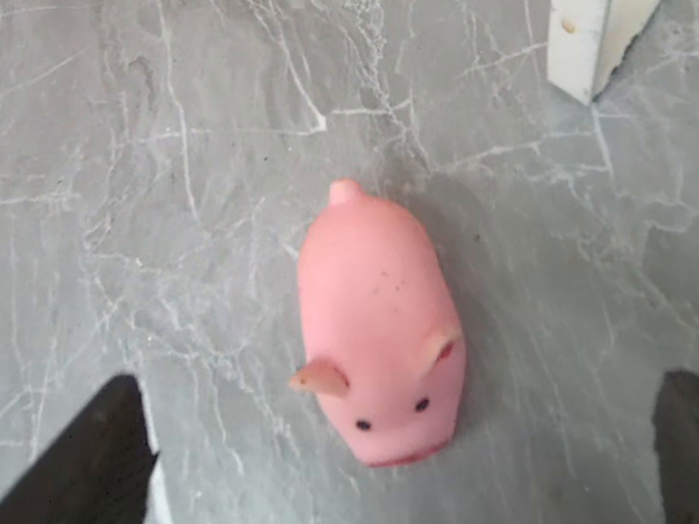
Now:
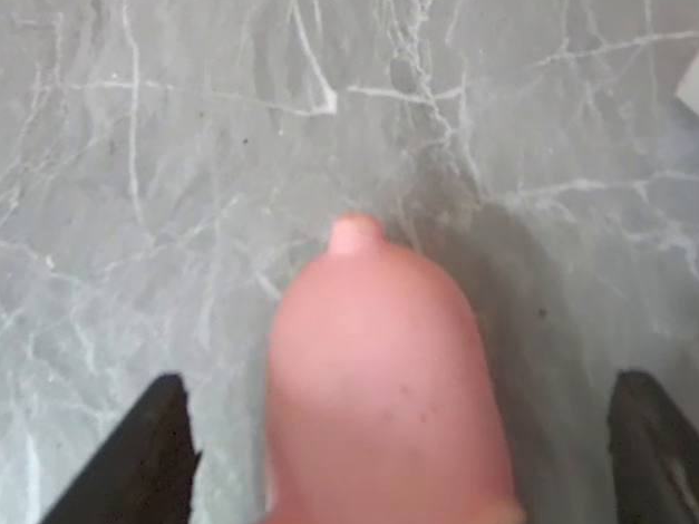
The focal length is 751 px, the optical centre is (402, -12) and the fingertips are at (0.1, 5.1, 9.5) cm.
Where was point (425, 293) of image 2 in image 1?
[393, 219]
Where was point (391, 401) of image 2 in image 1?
[376, 281]
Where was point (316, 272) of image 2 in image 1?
[322, 220]
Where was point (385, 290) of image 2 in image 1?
[367, 219]
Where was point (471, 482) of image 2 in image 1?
[429, 318]
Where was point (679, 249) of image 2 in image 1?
[563, 181]
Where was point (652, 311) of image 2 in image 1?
[549, 224]
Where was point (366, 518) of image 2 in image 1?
[367, 350]
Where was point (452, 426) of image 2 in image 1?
[415, 290]
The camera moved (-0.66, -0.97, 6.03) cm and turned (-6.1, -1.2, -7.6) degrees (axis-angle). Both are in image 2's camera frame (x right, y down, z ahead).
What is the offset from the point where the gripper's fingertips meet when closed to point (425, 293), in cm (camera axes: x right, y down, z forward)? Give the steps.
Match in image 1: (393, 219)
Lens distortion: small
Without the rotation = (393, 219) rotated by (6.1, 1.2, 7.6) degrees = (384, 132)
Shift in y = 132 - 293 = -161 px
Pixels from centre = 132 - (-12) = 144 px
Depth = (focal length × move down - pixels from centre × move ahead) / shift = (751 × (-0.97) - 144 × 6.03) / (-161) = (-728.47 - 868.32) / (-161) = -1596.79 / (-161) = 9.9 cm
Right of the camera ≈ 0.3 cm
Down from the camera ≈ 3.8 cm
Offset = (right, down, depth) - fingertips = (0.3, 3.8, 9.9) - (0.1, 5.1, 9.5) = (0.2, -1.3, 0.4) cm
Between the fingers? maybe
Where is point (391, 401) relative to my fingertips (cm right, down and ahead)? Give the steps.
Match in image 1: (376, 281)
Lens distortion: small
Without the rotation = (376, 281) rotated by (6.1, 1.2, 7.6) degrees = (360, 188)
Shift in y = 188 - 401 = -213 px
Pixels from centre = 188 - (-12) = 200 px
Depth = (focal length × move down - pixels from centre × move ahead) / shift = (751 × (-0.97) - 200 × 6.03) / (-213) = (-728.47 - 1206) / (-213) = -1934.47 / (-213) = 9.1 cm
Right of the camera ≈ -0.1 cm
Down from the camera ≈ 4.7 cm
Offset = (right, down, depth) - fingertips = (-0.1, 4.7, 9.1) - (0.1, 5.1, 9.5) = (-0.2, -0.4, -0.4) cm
Between the fingers? yes
